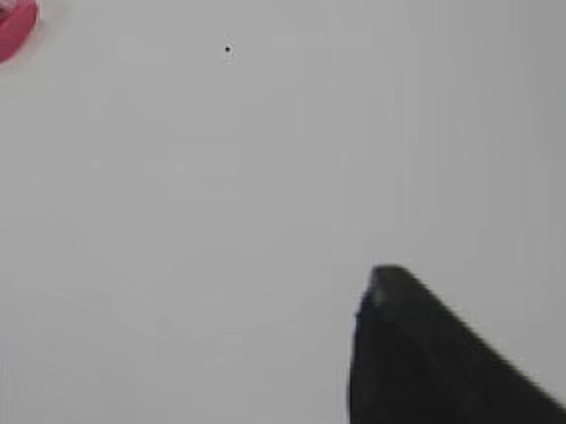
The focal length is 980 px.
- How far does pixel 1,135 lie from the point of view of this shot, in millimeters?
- 393 mm from the camera.
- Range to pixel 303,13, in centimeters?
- The camera is 44 cm from pixel 303,13.
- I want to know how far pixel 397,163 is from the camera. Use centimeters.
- 40 cm.
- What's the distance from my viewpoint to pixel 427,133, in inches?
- About 16 in.
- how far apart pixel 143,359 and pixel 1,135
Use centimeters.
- They're about 11 cm apart.
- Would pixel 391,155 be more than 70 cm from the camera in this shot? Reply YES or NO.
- NO
